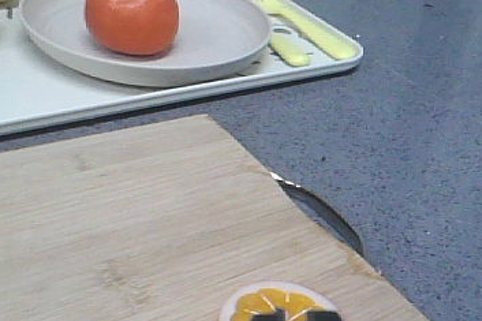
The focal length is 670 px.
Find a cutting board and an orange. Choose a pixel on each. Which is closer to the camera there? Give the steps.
Cutting board: pixel (43, 286), depth ~ 30.7 cm
Orange: pixel (131, 11), depth ~ 49.6 cm
Depths: 30.7 < 49.6
Closer: cutting board
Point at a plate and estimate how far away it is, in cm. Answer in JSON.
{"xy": [225, 32], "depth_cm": 60.3}
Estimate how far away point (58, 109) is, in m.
0.458
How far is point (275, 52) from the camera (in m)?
0.584
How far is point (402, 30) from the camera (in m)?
0.677
